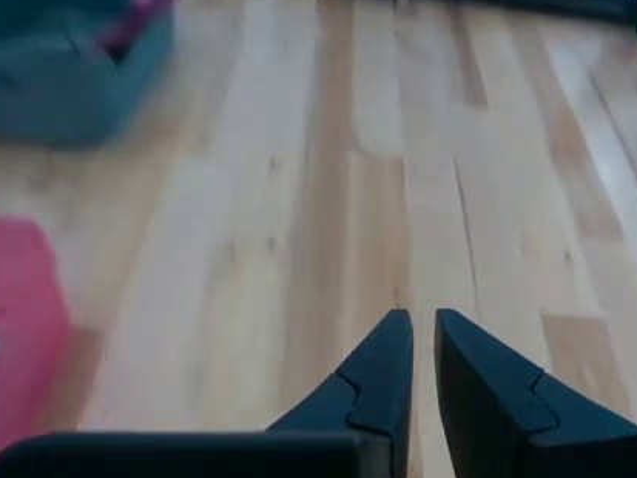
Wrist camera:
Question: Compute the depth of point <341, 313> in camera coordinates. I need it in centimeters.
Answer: 31.0 centimetres

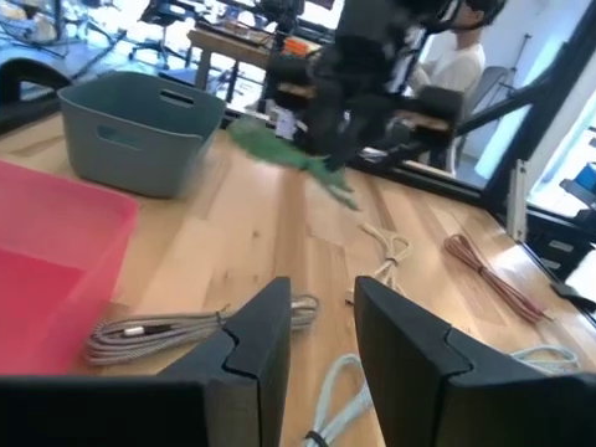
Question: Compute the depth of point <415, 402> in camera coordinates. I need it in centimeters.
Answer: 6.9 centimetres

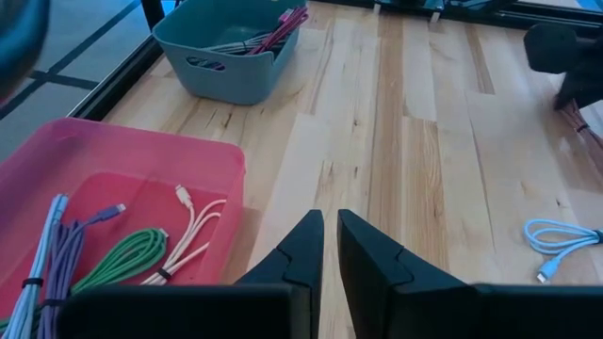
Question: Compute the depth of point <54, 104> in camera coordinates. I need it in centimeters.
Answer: 162.4 centimetres

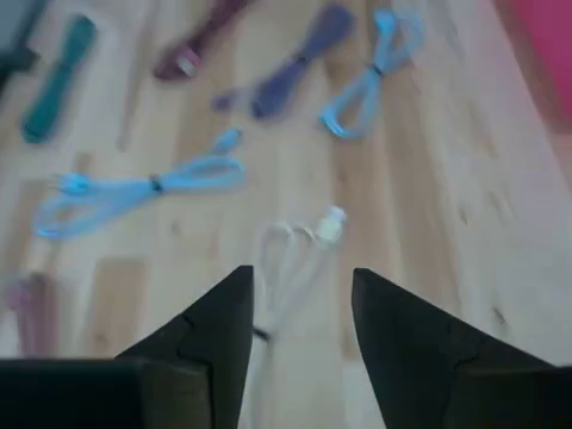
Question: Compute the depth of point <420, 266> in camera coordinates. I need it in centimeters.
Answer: 27.3 centimetres

